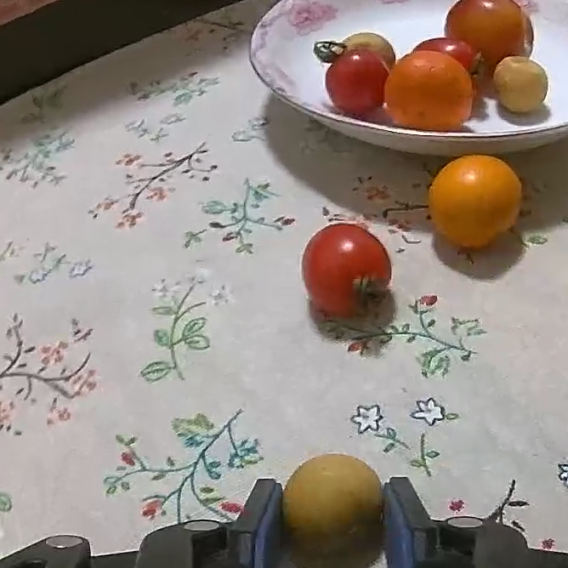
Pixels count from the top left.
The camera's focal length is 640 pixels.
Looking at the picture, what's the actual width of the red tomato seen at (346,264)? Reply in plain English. To fit around the red tomato seen at (346,264), the fingers should spread 2.8 cm.
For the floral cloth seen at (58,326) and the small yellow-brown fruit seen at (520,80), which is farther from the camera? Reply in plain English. Of the floral cloth seen at (58,326) and the small yellow-brown fruit seen at (520,80), the more distant from the viewpoint is the small yellow-brown fruit.
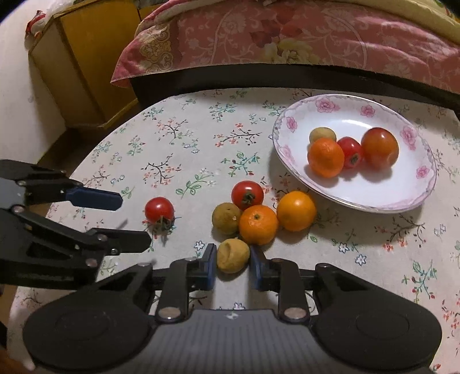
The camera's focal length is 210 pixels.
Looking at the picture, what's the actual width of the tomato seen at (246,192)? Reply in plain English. To fit around the tomato seen at (246,192), the fingers should spread 2.7 cm.
